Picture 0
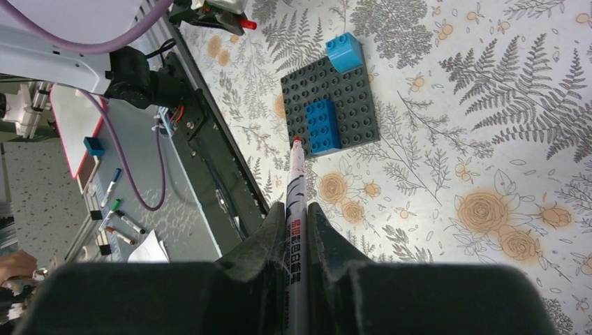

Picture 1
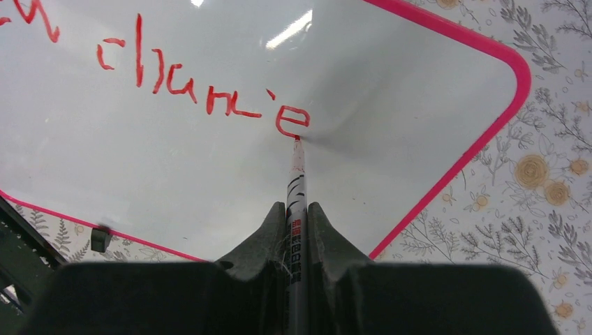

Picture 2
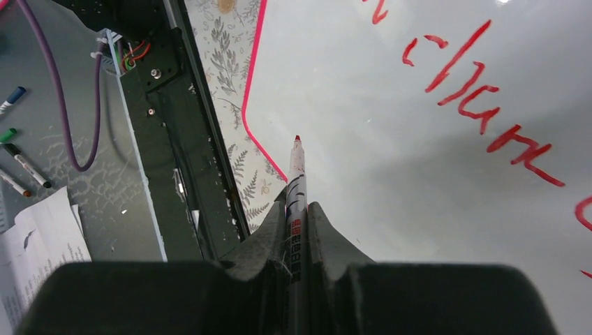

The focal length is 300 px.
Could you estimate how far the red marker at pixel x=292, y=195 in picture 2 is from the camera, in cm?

14.2

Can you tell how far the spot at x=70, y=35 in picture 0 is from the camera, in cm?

70.5

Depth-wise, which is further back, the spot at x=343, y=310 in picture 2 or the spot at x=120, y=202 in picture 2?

spot at x=120, y=202 in picture 2

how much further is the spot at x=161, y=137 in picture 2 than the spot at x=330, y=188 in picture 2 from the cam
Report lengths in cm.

14.2

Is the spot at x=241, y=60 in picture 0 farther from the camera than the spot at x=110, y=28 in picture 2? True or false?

True

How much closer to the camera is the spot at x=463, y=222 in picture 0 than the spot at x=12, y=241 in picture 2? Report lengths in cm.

21.9

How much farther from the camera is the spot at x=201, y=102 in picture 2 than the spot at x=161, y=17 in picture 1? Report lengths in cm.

26.0

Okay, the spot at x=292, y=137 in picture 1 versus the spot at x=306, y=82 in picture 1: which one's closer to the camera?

spot at x=306, y=82 in picture 1

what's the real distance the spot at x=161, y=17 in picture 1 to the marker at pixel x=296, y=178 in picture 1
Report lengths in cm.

10.7

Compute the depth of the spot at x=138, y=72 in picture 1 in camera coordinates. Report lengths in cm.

17.9

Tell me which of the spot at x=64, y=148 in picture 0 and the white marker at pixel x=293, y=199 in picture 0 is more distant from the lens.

spot at x=64, y=148 in picture 0

